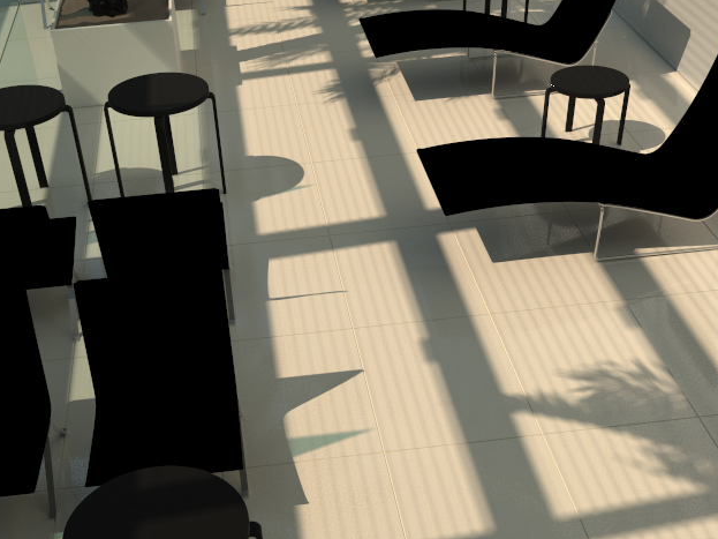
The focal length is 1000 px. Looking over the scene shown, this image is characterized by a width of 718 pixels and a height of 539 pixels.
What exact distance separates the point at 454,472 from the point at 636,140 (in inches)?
161

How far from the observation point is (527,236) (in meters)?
6.87

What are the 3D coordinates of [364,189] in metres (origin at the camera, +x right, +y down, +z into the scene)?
(0.04, -0.55, 7.52)

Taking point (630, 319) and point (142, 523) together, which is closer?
point (142, 523)

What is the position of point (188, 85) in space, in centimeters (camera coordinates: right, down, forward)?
(-116, -121, 718)

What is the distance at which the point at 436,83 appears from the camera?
30.1ft

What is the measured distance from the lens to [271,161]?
7.98m

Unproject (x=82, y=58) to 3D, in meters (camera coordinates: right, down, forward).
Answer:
(-2.31, -1.71, 8.81)

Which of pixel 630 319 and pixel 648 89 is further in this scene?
pixel 648 89

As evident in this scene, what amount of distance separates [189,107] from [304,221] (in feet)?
3.45

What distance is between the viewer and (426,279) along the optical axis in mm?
6439

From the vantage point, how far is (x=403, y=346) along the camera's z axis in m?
5.82

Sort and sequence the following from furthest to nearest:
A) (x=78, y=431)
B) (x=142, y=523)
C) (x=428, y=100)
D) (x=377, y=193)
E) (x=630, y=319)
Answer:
(x=428, y=100), (x=377, y=193), (x=630, y=319), (x=78, y=431), (x=142, y=523)

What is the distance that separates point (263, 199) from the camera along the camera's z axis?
24.4 ft

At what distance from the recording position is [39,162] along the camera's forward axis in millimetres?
7610

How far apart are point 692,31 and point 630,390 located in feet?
15.3

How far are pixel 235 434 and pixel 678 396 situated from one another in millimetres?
2370

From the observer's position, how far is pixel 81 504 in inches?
143

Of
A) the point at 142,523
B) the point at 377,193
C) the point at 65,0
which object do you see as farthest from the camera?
the point at 65,0

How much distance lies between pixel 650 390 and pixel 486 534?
1.43 metres

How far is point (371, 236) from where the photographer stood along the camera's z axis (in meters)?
6.94

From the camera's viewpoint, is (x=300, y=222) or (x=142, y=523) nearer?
(x=142, y=523)

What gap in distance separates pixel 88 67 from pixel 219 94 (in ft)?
3.66
